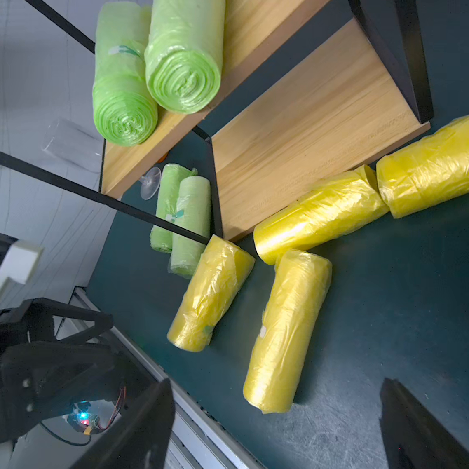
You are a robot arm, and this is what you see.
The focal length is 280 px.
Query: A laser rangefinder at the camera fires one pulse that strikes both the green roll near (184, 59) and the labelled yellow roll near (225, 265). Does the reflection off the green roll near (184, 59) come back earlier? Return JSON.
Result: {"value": "yes"}
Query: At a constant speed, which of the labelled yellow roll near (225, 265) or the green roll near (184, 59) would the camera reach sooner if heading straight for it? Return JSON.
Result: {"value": "the green roll"}
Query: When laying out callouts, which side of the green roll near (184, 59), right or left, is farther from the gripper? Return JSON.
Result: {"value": "left"}
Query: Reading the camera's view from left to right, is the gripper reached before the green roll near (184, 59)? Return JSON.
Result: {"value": "no"}
